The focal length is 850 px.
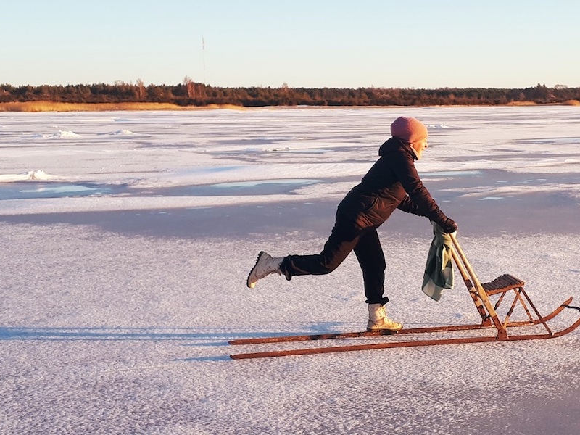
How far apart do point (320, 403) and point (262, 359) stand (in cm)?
67

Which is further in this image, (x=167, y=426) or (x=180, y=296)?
(x=180, y=296)

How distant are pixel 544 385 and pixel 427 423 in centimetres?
75

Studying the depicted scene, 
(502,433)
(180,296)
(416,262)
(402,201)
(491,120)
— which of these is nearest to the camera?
(502,433)

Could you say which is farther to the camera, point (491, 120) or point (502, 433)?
point (491, 120)

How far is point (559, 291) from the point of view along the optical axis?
547 cm

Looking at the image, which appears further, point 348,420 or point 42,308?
point 42,308

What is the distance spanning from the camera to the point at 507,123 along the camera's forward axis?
32824mm

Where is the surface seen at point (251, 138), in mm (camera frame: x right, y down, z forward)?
(-1072, -2192, 23587)

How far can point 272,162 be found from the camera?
15.4 metres

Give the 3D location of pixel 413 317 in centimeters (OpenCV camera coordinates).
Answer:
(71, 57, 494)

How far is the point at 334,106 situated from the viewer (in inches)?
2659

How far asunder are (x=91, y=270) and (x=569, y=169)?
9752 mm

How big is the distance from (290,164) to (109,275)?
28.8 ft

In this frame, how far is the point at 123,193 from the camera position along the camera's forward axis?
11059 millimetres

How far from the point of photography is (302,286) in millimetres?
5697

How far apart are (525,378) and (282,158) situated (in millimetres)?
12619

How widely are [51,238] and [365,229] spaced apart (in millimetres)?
4009

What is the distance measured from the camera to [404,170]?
426cm

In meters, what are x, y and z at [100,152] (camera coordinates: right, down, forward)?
(-4.14, -1.42, 18.54)

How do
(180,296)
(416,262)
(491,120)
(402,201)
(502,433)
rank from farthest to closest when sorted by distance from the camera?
(491,120) → (416,262) → (180,296) → (402,201) → (502,433)

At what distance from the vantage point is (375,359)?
4204 millimetres

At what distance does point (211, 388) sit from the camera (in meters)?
3.78
